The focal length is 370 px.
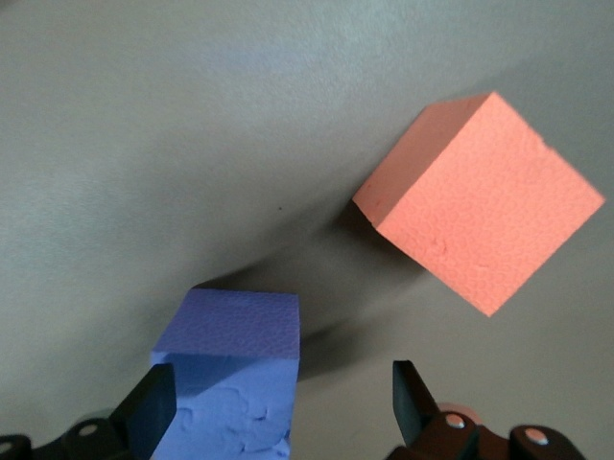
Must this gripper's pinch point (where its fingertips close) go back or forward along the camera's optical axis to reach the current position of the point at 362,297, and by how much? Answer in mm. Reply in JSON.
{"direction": "forward", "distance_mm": 41}

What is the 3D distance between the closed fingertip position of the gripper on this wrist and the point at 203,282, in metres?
0.066

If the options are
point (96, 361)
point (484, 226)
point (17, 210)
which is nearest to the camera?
point (484, 226)

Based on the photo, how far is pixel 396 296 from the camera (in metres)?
0.205

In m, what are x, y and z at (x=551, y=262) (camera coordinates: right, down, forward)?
(0.134, 0.017, 0.204)

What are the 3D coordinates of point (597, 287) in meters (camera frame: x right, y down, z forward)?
(0.164, 0.032, 0.210)

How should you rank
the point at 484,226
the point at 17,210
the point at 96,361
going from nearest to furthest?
the point at 484,226
the point at 17,210
the point at 96,361

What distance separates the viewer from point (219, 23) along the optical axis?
6.41 inches

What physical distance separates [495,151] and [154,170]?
0.488 feet

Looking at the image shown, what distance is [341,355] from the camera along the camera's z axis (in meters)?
0.215

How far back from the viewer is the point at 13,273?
19.2 cm

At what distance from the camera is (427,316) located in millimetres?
210

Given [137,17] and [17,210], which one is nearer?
[137,17]

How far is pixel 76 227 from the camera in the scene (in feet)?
0.612

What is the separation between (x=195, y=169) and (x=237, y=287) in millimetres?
66

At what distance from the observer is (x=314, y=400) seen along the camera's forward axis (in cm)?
22.4

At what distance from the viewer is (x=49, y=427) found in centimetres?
22.2

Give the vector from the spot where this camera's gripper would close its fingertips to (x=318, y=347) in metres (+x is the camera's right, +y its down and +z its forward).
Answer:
(0.017, 0.007, 0.049)

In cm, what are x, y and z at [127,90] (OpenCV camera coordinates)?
(-8.4, -6.5, 16.9)

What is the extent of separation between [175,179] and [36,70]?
75 millimetres

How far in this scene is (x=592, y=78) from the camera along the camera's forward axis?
0.176 m

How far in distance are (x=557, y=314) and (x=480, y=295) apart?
4.44 inches

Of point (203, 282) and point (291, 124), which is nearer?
point (291, 124)

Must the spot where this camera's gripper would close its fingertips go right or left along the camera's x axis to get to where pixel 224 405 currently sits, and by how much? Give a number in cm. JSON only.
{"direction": "left", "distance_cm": 2.4}

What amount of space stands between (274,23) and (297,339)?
0.140m

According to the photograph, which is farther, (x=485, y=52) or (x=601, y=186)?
(x=601, y=186)

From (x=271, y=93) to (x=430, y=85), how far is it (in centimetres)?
7.5
